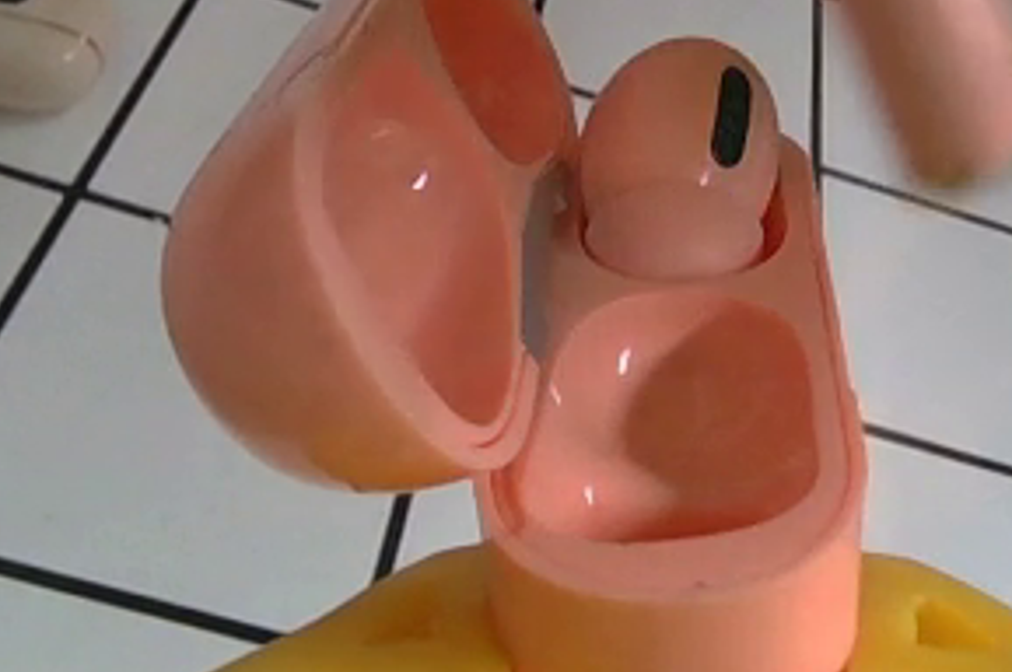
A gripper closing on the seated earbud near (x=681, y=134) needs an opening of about 1.5 cm.
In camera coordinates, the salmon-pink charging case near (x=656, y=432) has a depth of 8.2 cm.
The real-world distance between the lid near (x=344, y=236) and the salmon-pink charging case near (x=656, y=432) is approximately 2.4 cm.
